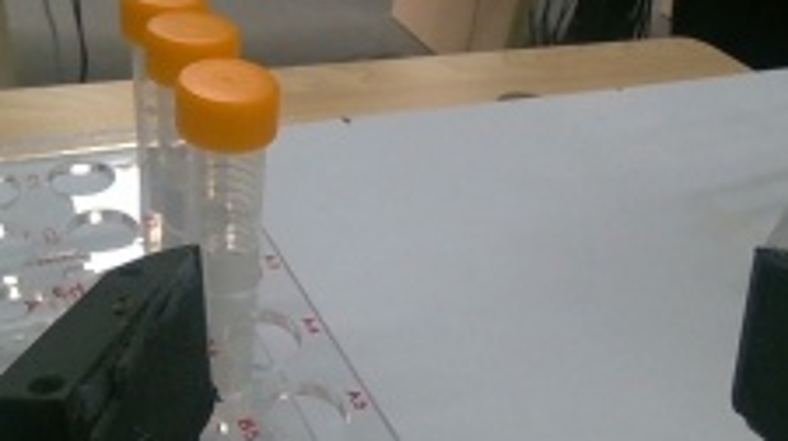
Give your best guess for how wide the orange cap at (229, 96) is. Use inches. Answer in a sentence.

The real-world width of the orange cap at (229, 96) is close to 0.8 in.

